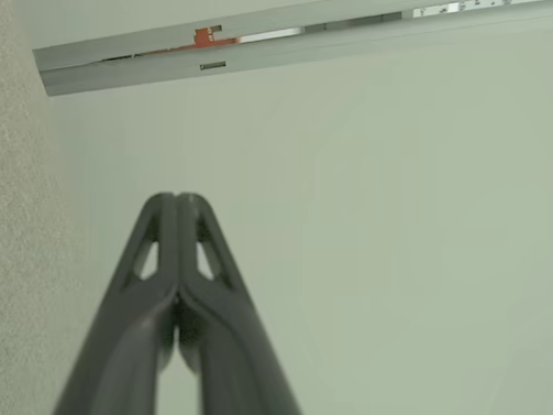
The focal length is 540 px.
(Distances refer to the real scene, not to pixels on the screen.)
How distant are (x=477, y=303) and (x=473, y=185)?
24.5cm

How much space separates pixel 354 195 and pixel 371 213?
4.4 centimetres

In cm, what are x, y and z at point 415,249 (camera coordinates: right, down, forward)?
(21.7, 6.6, 93.2)

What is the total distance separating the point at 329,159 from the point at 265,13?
0.235 meters

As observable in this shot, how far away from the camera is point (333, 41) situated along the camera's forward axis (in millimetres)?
721

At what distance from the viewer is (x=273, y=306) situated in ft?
3.198

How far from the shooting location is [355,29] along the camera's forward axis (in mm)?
716

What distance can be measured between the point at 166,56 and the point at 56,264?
1.423 feet

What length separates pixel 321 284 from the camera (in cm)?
95.9

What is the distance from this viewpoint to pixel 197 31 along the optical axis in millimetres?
694

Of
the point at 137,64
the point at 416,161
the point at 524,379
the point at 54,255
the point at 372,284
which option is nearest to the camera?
the point at 54,255

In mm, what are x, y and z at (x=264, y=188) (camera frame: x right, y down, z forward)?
(-19, -29, 838)

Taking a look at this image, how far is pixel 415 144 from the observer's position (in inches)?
32.32

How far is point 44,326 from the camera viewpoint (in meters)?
0.320

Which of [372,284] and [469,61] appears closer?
[469,61]

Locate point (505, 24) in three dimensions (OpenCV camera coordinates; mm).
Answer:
(281, -230, 730)

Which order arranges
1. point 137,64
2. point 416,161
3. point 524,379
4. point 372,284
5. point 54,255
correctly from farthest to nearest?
point 524,379
point 372,284
point 416,161
point 137,64
point 54,255

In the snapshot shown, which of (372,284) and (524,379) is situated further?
(524,379)

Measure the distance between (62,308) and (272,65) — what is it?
47.9cm

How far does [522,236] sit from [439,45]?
14.15 inches

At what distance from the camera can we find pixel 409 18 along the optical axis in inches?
28.06

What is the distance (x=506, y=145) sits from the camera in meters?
0.835

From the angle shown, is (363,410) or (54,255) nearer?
(54,255)
